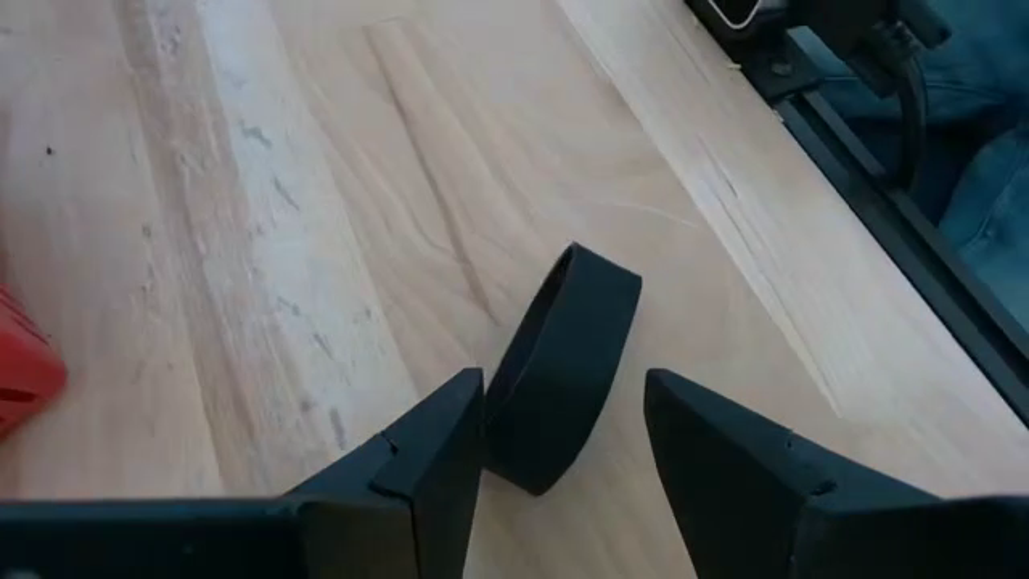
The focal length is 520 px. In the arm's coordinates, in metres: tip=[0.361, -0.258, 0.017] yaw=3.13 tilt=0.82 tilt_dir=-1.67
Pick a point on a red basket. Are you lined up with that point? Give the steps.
Red basket: pixel (34, 375)
Spot straight below the gripper: (566, 385)
Offset right in the picture ≈ -0.113 m
Offset up in the picture ≈ 0.003 m
Picture right, in the arm's axes = (cos(yaw), sin(yaw)) = (cos(3.13), sin(3.13)) = (-1.000, 0.012)
Picture up, in the arm's axes = (-sin(yaw), cos(yaw)) = (-0.012, -1.000)
Move = offset right * picture right + offset up * picture up = -0.113 * (-1.000, 0.012) + 0.003 * (-0.012, -1.000) = (0.113, -0.004) m
Target = tip + move = (0.361, -0.258) + (0.113, -0.004) = (0.474, -0.262) m
Distance to move = sqrt(0.113^2 + (-0.004)^2) = 0.113 m
Lined up (within 0.02 m)? 0.113 >= 0.02, so no
